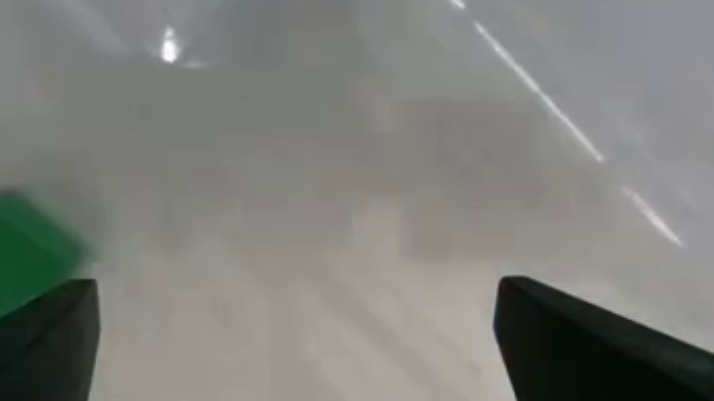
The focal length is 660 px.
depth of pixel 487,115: 14.5 centimetres
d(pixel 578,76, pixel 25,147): 11.9 centimetres
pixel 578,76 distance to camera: 14.5 centimetres
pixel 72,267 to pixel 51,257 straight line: 0.5 centimetres
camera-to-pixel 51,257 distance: 14.2 centimetres
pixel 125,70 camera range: 13.5 centimetres
